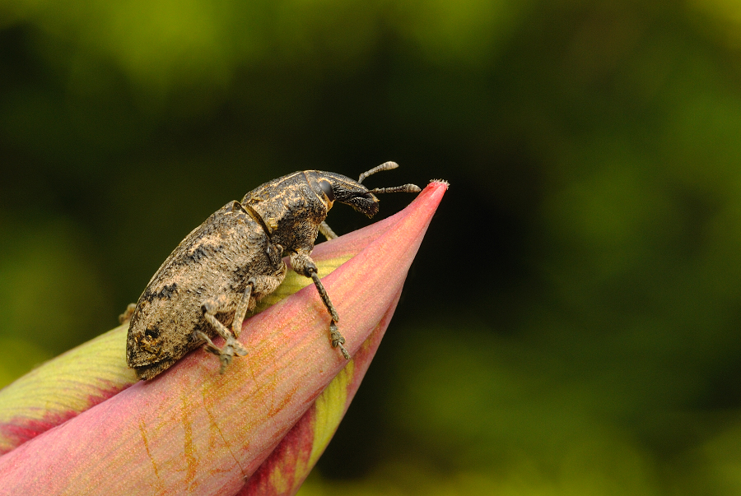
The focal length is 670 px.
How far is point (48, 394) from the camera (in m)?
0.029
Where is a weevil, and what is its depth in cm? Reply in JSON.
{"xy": [240, 268], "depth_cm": 3.0}
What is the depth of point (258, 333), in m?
0.026
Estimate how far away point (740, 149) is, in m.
0.043
